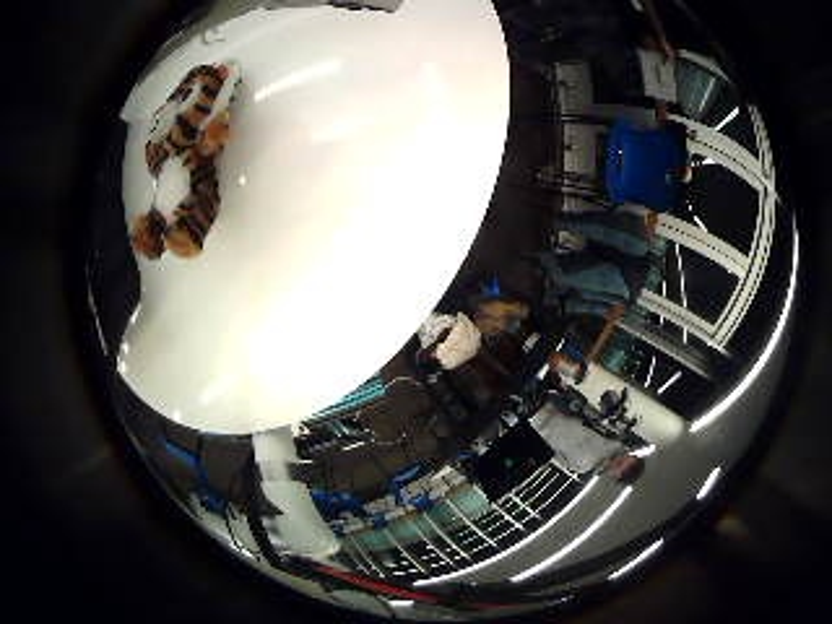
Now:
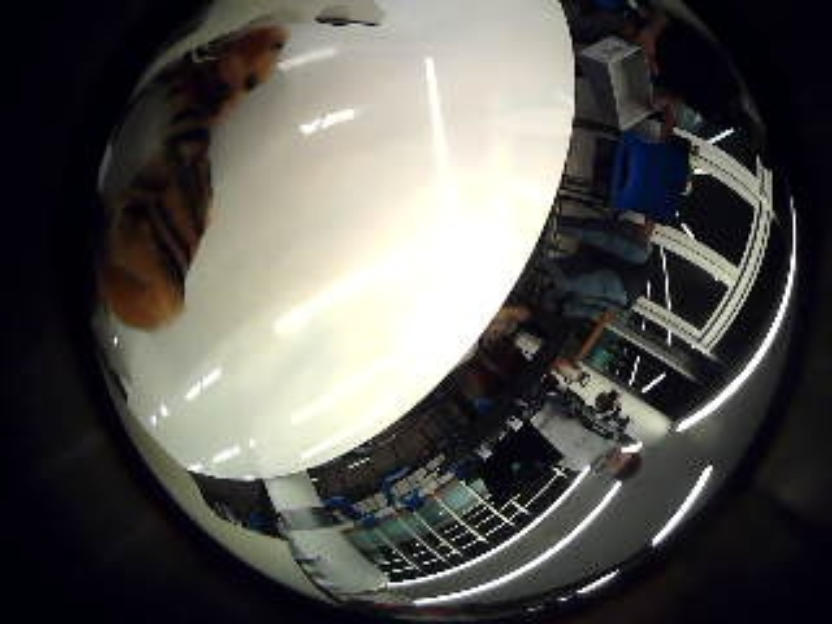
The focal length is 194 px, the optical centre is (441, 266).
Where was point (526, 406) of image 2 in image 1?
[521, 401]
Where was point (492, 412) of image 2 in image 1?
[488, 407]
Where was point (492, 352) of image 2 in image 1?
[497, 351]
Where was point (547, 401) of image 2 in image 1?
[548, 399]
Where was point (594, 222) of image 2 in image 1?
[590, 215]
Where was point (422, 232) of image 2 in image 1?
[347, 218]
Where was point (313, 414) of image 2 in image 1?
[284, 359]
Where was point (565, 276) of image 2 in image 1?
[563, 271]
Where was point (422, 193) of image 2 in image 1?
[343, 192]
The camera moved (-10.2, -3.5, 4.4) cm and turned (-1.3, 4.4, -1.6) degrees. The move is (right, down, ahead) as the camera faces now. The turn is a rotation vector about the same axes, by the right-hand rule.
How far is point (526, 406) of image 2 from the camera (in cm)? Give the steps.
In image 1: (521, 401)
Lens distortion: too large to triangulate
Estimated depth ≈ 73.9 cm
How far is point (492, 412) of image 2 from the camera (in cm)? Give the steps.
In image 1: (488, 407)
Lens distortion: too large to triangulate
Estimated depth ≈ 78.6 cm
